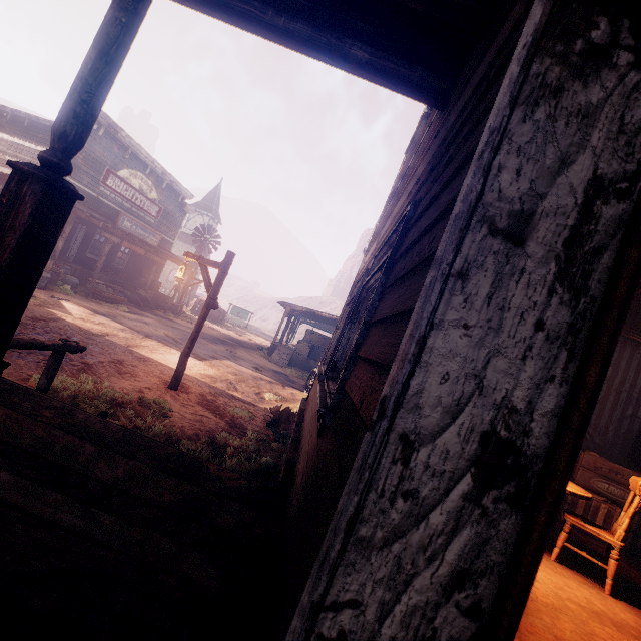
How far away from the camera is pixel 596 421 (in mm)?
6605

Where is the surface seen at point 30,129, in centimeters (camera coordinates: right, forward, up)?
(-1441, 1593, 948)

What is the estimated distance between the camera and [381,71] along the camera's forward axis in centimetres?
278

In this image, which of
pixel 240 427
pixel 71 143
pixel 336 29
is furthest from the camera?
pixel 240 427

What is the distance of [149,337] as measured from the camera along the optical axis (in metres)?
11.9

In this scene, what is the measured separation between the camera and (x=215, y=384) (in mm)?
9172

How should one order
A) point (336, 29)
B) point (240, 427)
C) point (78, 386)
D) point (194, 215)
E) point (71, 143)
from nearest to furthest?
point (71, 143)
point (336, 29)
point (78, 386)
point (240, 427)
point (194, 215)

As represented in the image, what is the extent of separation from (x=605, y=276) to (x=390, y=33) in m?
3.11

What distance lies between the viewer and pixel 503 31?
1492mm

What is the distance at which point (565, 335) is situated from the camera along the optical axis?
0.53 m

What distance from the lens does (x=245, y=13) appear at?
2.79 m

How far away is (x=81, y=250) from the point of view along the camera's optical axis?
18438 mm

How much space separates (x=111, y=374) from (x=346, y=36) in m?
7.01

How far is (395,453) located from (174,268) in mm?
51797

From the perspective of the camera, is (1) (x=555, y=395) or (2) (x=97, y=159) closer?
(1) (x=555, y=395)

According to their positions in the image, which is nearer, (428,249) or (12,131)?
(428,249)

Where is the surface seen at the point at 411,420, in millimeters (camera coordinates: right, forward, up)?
(148, 522, -162)

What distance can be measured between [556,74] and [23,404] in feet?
11.2

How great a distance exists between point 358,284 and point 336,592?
4710 millimetres

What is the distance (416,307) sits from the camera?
61cm

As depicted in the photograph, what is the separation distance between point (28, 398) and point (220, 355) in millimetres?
12074

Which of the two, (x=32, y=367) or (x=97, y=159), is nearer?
(x=32, y=367)

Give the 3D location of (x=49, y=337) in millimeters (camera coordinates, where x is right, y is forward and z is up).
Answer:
(-6280, 7430, -383)
